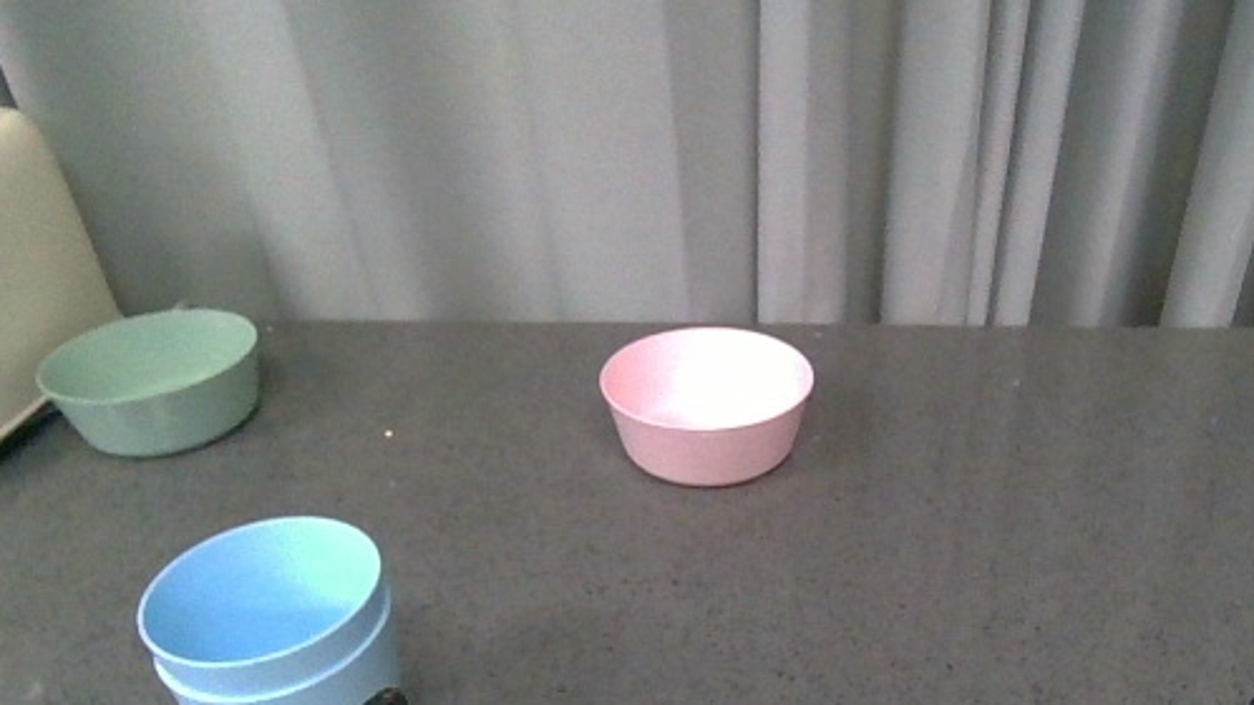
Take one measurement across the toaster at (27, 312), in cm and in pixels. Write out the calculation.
Real size ≈ 18.8 cm
Endpoints: (27, 122), (27, 419)
Size in pixels = 419 - 122 = 297 px
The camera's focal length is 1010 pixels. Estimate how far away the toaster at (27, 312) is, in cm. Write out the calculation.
Depth = focal length × real size / size in pixels = 1010 × 18.8 / 297 = 63.9 cm
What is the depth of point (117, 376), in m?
0.633
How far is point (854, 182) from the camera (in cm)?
69.5
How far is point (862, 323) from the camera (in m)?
0.754
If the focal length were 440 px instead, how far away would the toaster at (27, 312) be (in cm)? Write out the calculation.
Depth = focal length × real size / size in pixels = 440 × 18.8 / 297 = 27.9 cm
